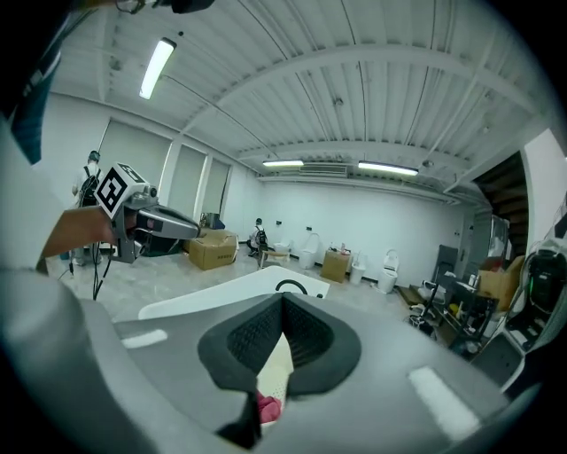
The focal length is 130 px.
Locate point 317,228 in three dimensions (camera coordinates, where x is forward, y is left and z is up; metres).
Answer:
(4.122, -1.072, -0.073)

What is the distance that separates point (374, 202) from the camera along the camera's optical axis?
3338 mm

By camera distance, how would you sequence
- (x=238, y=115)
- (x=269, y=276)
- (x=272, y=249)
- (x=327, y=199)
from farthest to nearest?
(x=272, y=249)
(x=327, y=199)
(x=238, y=115)
(x=269, y=276)

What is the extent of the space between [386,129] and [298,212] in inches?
130.34

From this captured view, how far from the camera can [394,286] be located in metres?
2.908

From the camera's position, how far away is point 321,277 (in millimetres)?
3266

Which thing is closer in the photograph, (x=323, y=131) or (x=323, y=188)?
(x=323, y=131)

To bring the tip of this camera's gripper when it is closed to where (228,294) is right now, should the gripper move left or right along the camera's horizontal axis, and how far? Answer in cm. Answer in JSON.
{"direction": "left", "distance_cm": 46.1}

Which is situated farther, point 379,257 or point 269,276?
point 379,257

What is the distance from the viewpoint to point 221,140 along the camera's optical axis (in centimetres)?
311.1

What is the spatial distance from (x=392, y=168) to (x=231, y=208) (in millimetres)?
4474

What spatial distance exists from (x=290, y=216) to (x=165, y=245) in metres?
4.444

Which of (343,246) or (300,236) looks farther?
(300,236)

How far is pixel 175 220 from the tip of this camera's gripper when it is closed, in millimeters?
215

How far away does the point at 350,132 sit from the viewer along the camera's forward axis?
78.94 inches

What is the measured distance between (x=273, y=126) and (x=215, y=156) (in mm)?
2108

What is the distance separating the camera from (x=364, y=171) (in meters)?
3.319

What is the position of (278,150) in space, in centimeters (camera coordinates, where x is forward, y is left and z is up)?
(305.6, 11.6, 186.9)

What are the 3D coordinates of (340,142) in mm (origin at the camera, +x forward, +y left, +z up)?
(2324, -1151, 1682)

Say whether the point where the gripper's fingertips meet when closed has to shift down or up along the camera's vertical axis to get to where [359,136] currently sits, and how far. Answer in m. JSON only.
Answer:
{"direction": "up", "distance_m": 1.723}

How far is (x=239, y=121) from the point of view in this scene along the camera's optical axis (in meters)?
2.269

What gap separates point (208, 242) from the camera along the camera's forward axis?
246.6cm

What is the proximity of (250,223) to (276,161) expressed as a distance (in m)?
2.675

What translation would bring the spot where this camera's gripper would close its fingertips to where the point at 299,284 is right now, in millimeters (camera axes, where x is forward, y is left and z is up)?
(635, -103, -286)

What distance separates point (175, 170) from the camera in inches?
105.79

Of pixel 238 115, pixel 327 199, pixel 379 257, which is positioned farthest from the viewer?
pixel 327 199

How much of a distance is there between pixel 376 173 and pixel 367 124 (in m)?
1.997
